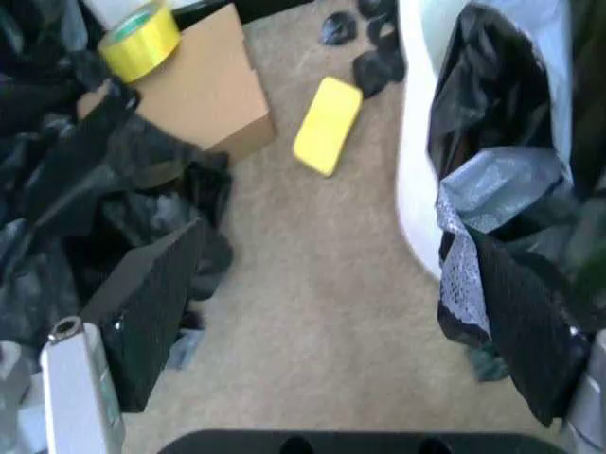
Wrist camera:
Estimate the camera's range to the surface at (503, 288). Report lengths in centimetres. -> 9.5 cm
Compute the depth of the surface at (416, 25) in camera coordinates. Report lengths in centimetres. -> 20.2 cm
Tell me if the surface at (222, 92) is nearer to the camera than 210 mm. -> No
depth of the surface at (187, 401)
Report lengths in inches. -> 16.9 in
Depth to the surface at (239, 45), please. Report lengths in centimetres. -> 49.2 cm
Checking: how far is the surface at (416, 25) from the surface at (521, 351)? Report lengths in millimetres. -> 170 mm
